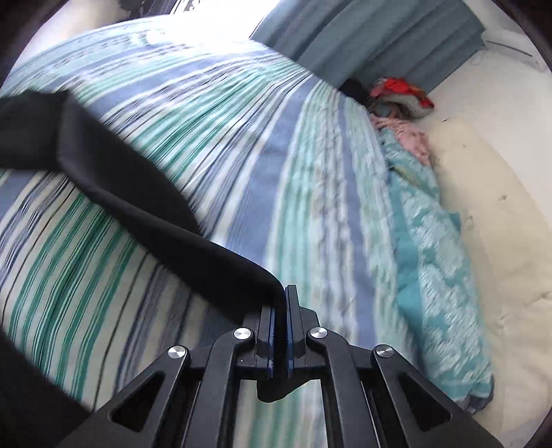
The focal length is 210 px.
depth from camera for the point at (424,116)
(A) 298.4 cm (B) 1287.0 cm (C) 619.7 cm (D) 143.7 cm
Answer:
(D) 143.7 cm
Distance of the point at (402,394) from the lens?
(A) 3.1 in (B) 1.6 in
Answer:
(B) 1.6 in
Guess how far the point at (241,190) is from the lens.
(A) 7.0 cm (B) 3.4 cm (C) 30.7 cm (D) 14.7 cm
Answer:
(C) 30.7 cm
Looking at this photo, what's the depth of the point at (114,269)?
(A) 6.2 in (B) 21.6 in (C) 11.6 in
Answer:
(A) 6.2 in
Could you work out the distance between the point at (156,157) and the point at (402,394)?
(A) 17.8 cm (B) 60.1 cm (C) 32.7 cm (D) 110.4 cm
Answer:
(C) 32.7 cm
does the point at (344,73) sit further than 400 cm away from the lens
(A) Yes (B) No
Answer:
(B) No
